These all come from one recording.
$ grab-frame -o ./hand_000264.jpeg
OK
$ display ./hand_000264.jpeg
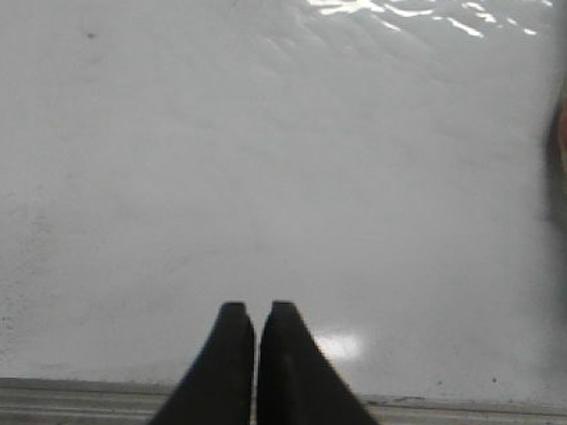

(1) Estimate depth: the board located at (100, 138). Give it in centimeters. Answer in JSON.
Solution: {"result_cm": 20.2}
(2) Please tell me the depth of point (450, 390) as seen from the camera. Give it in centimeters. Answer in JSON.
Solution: {"result_cm": 19.2}
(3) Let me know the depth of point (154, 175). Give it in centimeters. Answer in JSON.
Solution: {"result_cm": 20.1}
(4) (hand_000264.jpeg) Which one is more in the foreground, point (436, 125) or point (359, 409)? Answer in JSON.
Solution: {"result": "point (359, 409)"}
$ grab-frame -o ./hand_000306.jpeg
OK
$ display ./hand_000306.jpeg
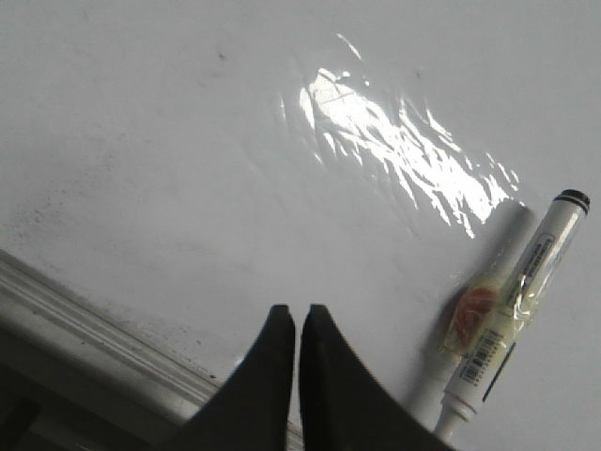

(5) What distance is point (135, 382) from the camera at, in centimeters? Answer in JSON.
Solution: {"result_cm": 16.3}
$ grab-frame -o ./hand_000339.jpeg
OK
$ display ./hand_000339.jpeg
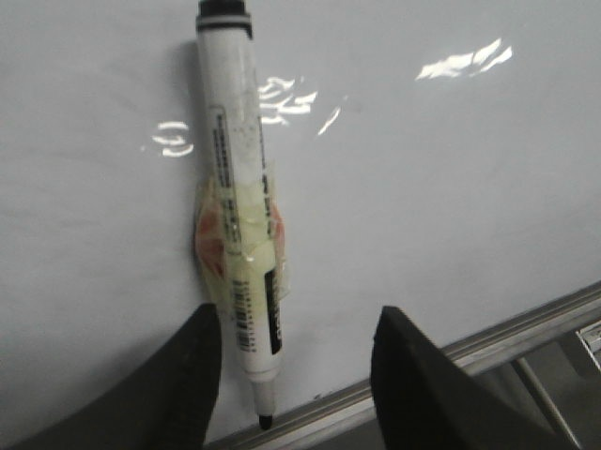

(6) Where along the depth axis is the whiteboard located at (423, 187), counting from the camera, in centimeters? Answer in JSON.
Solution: {"result_cm": 18.9}
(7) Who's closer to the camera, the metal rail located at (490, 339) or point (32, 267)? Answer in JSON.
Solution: {"result": "point (32, 267)"}
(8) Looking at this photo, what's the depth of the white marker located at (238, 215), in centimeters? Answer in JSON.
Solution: {"result_cm": 13.9}
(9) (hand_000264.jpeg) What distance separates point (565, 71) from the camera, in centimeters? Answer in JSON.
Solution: {"result_cm": 20.7}
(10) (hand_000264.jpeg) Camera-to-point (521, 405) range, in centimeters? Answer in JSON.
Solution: {"result_cm": 19.2}
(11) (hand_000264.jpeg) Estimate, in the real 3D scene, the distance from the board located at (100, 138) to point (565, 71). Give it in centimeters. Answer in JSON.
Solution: {"result_cm": 14.8}
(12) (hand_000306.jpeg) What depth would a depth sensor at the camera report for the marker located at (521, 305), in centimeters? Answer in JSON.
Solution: {"result_cm": 19.4}
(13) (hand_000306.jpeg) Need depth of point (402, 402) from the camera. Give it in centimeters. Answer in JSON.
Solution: {"result_cm": 20.0}
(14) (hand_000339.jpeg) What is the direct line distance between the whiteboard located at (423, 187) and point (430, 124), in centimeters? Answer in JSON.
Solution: {"result_cm": 2.6}
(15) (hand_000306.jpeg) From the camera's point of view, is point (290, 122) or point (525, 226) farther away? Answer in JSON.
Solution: {"result": "point (525, 226)"}
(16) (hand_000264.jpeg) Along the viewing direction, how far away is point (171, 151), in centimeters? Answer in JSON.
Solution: {"result_cm": 20.2}
